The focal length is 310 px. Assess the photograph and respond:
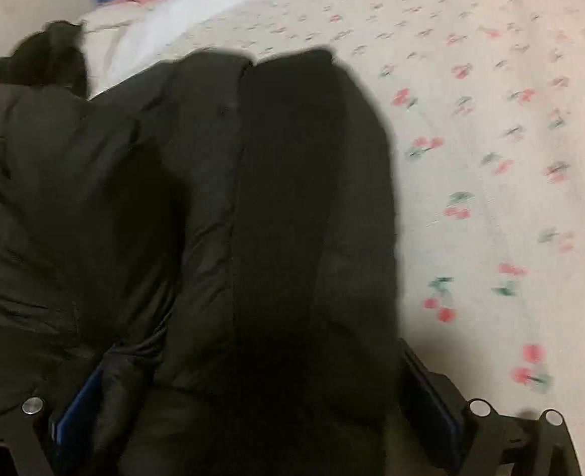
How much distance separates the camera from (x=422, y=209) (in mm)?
183

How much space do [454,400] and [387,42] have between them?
1.076 feet

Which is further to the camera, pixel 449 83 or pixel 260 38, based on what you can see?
pixel 260 38

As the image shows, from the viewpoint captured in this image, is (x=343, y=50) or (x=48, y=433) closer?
(x=48, y=433)

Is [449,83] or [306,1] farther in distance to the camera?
[306,1]

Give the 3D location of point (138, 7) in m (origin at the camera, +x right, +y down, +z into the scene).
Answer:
(-0.389, -0.639, 0.594)

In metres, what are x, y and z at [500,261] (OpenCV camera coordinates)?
(0.120, 0.011, 0.148)

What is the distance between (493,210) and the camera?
0.530 ft

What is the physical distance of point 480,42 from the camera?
223mm

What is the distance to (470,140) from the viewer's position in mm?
188

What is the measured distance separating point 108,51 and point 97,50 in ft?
0.127

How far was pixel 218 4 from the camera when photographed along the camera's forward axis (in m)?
0.516

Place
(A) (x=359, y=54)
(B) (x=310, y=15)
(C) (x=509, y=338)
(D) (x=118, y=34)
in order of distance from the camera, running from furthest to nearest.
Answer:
(D) (x=118, y=34) > (B) (x=310, y=15) > (A) (x=359, y=54) > (C) (x=509, y=338)

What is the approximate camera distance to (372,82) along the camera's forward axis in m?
0.255

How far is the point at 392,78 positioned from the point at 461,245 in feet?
0.555

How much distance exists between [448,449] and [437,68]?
0.282 m

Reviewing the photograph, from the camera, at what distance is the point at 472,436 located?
0.200 feet

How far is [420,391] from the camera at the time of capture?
90 mm

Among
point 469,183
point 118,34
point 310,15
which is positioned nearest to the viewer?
point 469,183

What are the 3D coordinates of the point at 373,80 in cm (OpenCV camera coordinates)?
(7.8, -14.5, 25.6)

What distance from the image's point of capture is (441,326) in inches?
5.80

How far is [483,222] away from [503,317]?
5.7 cm

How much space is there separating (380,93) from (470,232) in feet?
0.488
